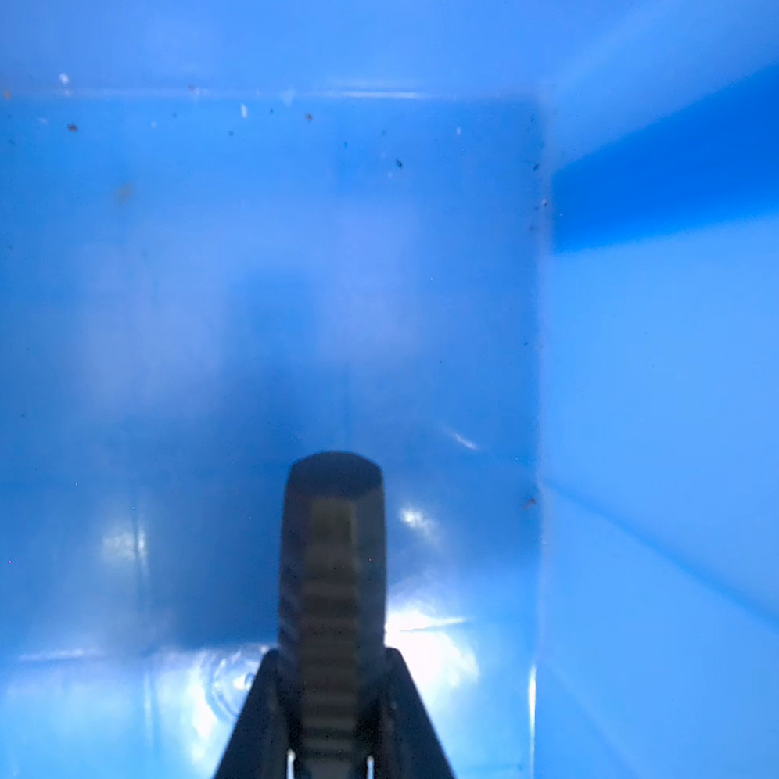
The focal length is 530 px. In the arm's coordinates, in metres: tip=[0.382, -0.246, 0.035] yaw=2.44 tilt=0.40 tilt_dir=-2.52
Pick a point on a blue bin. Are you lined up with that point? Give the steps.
Blue bin: pixel (619, 222)
Where the gripper would land: (331, 683)
Offset right in the image ≈ 0.046 m
Offset up in the image ≈ 0.076 m
Image right, in the arm's axes = (cos(yaw), sin(yaw)) = (cos(2.44), sin(2.44)) = (-0.764, 0.645)
Image up, in the arm's axes = (-sin(yaw), cos(yaw)) = (-0.645, -0.764)
Move = offset right * image right + offset up * image up = 0.046 * (-0.764, 0.645) + 0.076 * (-0.645, -0.764) = (-0.084, -0.028) m
Target = tip + move = (0.382, -0.246) + (-0.084, -0.028) = (0.298, -0.274) m
Length of the move = sqrt((-0.084)^2 + (-0.028)^2) = 0.089 m
Lined up (within 0.02 m)? 0.089 >= 0.02, so no
